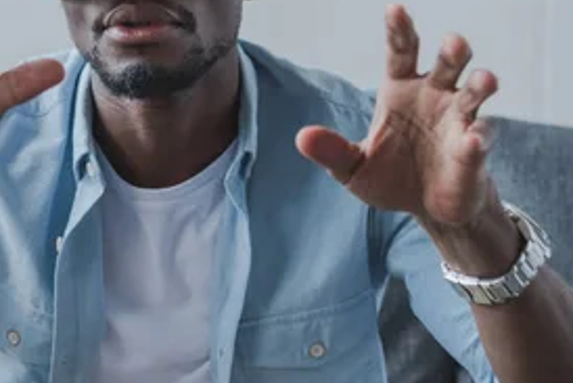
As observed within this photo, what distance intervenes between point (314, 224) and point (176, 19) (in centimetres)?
27

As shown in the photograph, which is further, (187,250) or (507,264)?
(187,250)

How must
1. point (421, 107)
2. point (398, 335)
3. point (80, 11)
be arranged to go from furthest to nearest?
1. point (398, 335)
2. point (80, 11)
3. point (421, 107)

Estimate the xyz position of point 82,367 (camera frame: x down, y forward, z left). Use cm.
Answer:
(17, 174, 20)

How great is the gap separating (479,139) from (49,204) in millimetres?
577

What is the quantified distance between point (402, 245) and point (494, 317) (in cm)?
27

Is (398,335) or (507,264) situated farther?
(398,335)

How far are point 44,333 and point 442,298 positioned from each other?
1.30 ft

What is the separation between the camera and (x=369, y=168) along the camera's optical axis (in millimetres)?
1426

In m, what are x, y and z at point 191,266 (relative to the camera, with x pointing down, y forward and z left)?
(0.08, 1.77, 0.10)

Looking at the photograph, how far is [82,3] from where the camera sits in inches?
66.7

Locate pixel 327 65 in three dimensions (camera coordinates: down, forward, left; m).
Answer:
(-0.18, 2.53, -0.06)

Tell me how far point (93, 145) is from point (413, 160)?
1.52 ft

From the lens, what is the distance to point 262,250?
1794mm

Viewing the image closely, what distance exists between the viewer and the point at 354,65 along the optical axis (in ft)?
8.31

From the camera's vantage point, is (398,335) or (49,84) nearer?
(49,84)

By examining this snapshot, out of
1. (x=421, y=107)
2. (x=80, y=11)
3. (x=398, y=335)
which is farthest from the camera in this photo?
(x=398, y=335)

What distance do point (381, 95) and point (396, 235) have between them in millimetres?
387

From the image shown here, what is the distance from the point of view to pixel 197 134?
5.97 ft

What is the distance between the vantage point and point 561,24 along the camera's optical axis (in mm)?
2536

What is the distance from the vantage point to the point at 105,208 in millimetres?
1801

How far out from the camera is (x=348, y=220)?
1803 millimetres

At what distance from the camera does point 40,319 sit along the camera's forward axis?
1.76 meters
